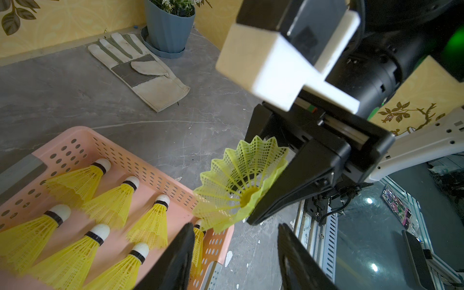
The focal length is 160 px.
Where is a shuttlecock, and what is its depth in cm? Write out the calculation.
Pixel: (61, 271)
Endpoints: (66, 247), (86, 277)
Size in pixels = √((86 - 66)² + (277 - 247)²) = 36 px
Actual size ≈ 4.6 cm
Depth = focal length × actual size / size in pixels = 160 × 4.6 / 36 = 20.4 cm
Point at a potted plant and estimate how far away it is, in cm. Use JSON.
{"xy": [170, 15], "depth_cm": 41.6}
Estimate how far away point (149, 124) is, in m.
0.388
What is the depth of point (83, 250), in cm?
22.5
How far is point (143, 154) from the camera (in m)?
0.348
